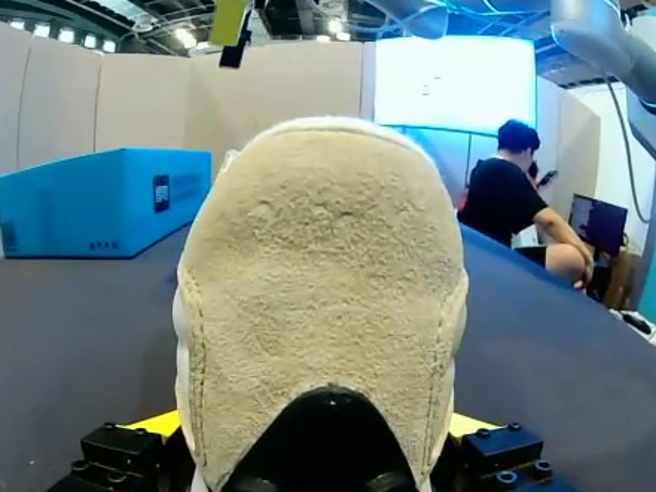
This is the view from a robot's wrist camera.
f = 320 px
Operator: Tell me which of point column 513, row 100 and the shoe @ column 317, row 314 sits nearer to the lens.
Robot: The shoe @ column 317, row 314.
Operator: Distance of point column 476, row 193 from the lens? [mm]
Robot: 1250mm.
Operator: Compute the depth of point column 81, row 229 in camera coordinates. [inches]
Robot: 12.8in.
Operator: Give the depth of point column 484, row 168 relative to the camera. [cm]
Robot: 121.9cm.
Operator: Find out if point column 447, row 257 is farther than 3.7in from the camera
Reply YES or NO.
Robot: NO.
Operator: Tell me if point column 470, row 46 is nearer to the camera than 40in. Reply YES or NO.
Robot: NO.
